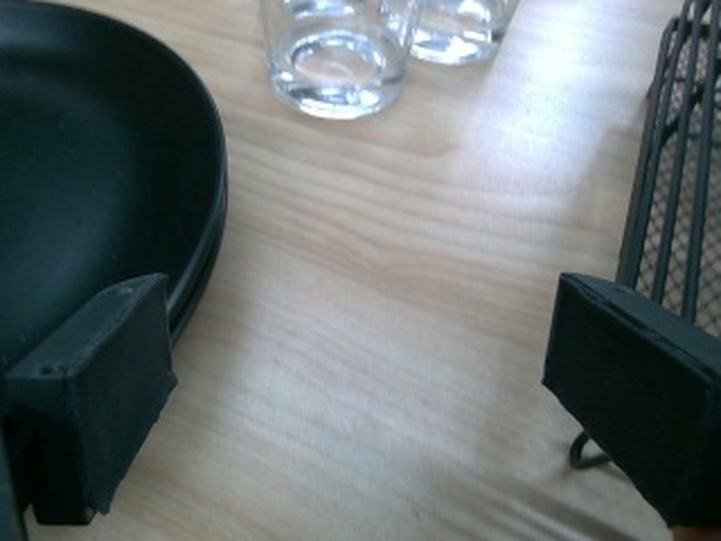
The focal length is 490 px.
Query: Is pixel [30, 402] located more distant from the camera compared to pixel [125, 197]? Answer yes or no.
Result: No.
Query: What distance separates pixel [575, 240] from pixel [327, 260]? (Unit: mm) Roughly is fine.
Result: 92 millimetres.
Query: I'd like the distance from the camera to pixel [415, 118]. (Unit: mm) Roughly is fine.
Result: 222 millimetres.
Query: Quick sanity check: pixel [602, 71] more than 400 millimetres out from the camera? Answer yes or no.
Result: No.
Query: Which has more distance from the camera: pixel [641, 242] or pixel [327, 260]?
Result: Pixel [327, 260].
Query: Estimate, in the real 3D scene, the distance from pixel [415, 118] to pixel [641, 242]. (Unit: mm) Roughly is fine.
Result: 122 millimetres.
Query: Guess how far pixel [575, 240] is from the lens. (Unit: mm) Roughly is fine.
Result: 188 millimetres.
